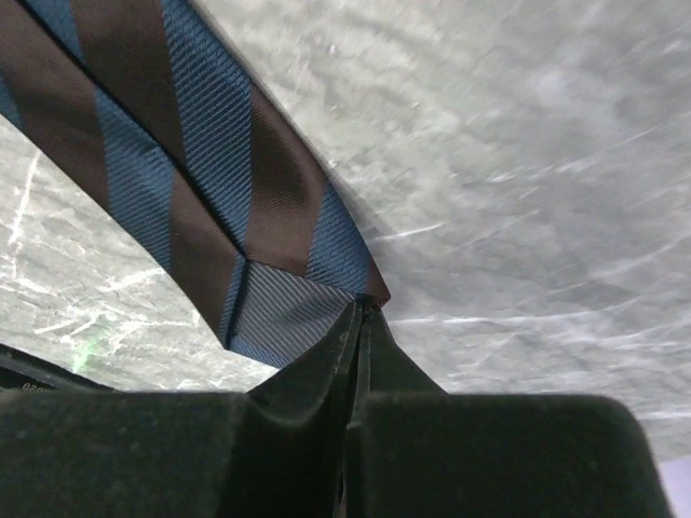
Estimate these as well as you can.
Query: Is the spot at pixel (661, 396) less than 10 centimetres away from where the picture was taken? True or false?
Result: False.
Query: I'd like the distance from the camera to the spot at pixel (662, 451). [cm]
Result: Roughly 23.3 centimetres.
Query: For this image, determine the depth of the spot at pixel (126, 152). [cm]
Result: Roughly 13.8 centimetres from the viewpoint.
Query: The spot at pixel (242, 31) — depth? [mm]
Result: Looks like 110 millimetres.
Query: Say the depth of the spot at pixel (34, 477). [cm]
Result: The camera is 3.2 centimetres from the spot at pixel (34, 477).
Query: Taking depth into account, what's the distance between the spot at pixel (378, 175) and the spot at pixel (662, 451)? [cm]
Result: Best guess: 22.4 centimetres.
